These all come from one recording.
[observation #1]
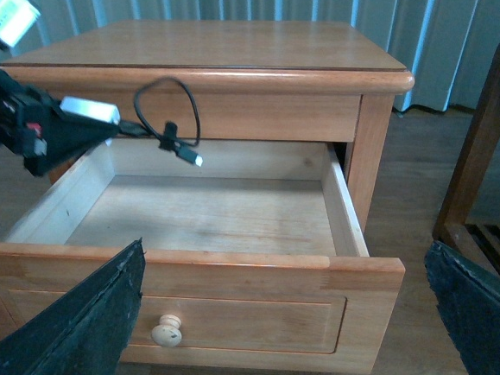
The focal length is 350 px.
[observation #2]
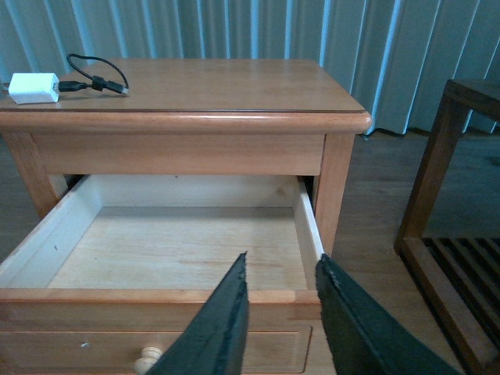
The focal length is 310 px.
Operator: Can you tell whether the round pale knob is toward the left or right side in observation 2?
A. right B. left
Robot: B. left
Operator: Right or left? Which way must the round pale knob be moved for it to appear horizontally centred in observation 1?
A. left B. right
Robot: B. right
